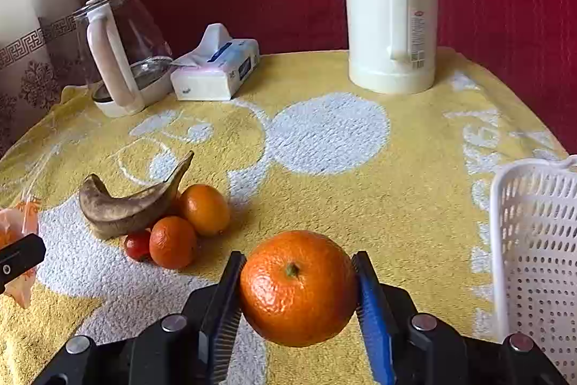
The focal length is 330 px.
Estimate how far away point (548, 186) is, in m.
0.173
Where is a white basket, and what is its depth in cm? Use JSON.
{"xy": [555, 217], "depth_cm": 17.9}
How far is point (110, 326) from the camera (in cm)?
19.6
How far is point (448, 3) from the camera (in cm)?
74.7
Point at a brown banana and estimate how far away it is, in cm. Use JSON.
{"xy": [110, 215], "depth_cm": 21.8}
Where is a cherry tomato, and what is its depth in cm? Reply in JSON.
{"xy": [137, 244], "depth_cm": 22.9}
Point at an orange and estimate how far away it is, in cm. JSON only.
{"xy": [298, 280], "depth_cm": 9.3}
